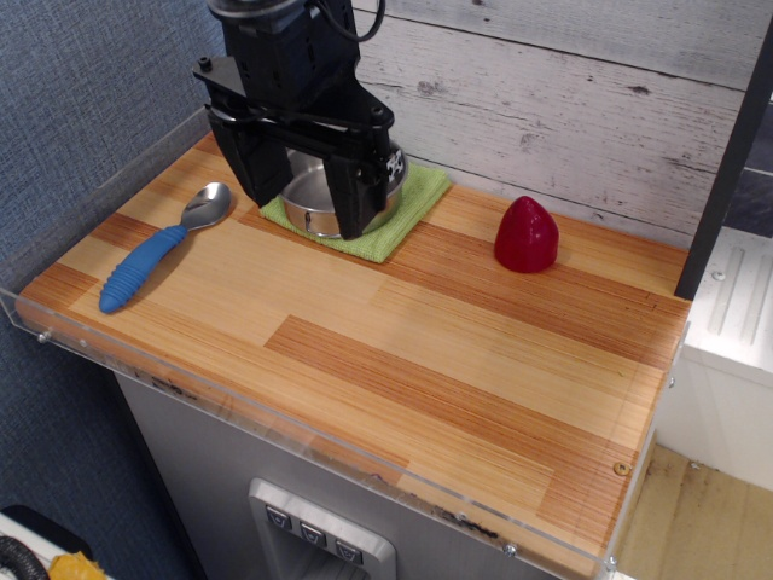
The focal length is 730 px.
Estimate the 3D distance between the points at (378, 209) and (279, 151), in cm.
5.7
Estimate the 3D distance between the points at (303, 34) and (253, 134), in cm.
6.6
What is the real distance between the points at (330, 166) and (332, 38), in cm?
5.0
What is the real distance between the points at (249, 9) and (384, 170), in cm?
7.9
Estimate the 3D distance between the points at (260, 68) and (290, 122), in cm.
3.7
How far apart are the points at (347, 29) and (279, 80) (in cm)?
3.9
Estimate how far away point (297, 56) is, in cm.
27.8
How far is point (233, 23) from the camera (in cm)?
25.9
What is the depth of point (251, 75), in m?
0.288
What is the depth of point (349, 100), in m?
0.290
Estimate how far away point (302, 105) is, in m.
0.291
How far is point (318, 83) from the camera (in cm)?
29.4
